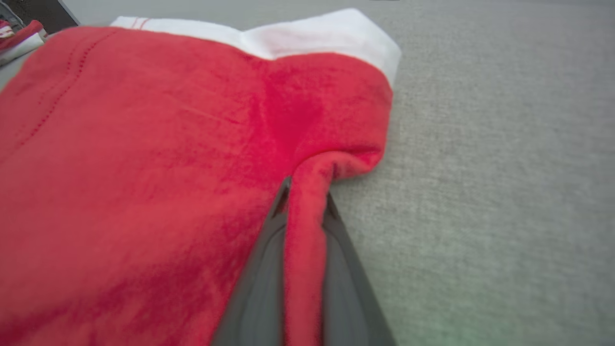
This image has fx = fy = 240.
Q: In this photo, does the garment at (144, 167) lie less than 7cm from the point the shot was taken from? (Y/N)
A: N
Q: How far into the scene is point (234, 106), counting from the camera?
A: 10.8cm
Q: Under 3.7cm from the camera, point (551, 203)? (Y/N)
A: N
